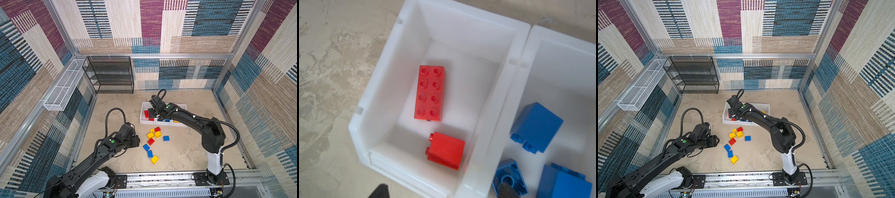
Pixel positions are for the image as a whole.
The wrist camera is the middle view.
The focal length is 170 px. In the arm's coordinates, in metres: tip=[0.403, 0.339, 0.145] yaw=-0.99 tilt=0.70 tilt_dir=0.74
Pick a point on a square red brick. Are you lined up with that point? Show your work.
Square red brick: at (446, 150)
Where the gripper would land, going straight down: (454, 166)
Gap right in the image ≈ -0.009 m
Gap up in the image ≈ 0.017 m
Image right, in the arm's axes = (cos(yaw), sin(yaw)) = (cos(-0.99), sin(-0.99)) = (0.549, -0.836)
Image up, in the arm's axes = (-sin(yaw), cos(yaw)) = (0.836, 0.549)
Move = gap right · image right + gap up · image up = -0.009 · (0.549, -0.836) + 0.017 · (0.836, 0.549) = (0.009, 0.017) m
Target = tip + move = (0.403, 0.339) + (0.009, 0.017) = (0.412, 0.356) m
Length of the move = √(0.009² + 0.017²) = 0.019 m
Lined up (within 0.02 m)? 0.019 < 0.02, so yes
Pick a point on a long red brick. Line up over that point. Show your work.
Long red brick: at (429, 93)
Where the gripper would land, going straight down: (454, 166)
Gap right in the image ≈ -0.029 m
Gap up in the image ≈ 0.080 m
Image right, in the arm's axes = (cos(yaw), sin(yaw)) = (cos(-0.99), sin(-0.99)) = (0.549, -0.836)
Image up, in the arm's axes = (-sin(yaw), cos(yaw)) = (0.836, 0.549)
Move = gap right · image right + gap up · image up = -0.029 · (0.549, -0.836) + 0.080 · (0.836, 0.549) = (0.051, 0.068) m
Target = tip + move = (0.403, 0.339) + (0.051, 0.068) = (0.454, 0.407) m
Length of the move = √(0.051² + 0.068²) = 0.085 m
Lined up before moving (within 0.02 m)? 0.085 ≥ 0.02, so no
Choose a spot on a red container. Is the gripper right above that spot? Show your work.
Red container: at (381, 95)
Where the gripper would land, going straight down: (454, 166)
Gap right in the image ≈ -0.068 m
Gap up in the image ≈ 0.068 m
Image right, in the arm's axes = (cos(yaw), sin(yaw)) = (cos(-0.99), sin(-0.99)) = (0.549, -0.836)
Image up, in the arm's axes = (-sin(yaw), cos(yaw)) = (0.836, 0.549)
Move = gap right · image right + gap up · image up = -0.068 · (0.549, -0.836) + 0.068 · (0.836, 0.549) = (0.020, 0.094) m
Target = tip + move = (0.403, 0.339) + (0.020, 0.094) = (0.423, 0.433) m
Length of the move = √(0.020² + 0.094²) = 0.096 m
Lined up (within 0.02 m)? 0.096 ≥ 0.02, so no
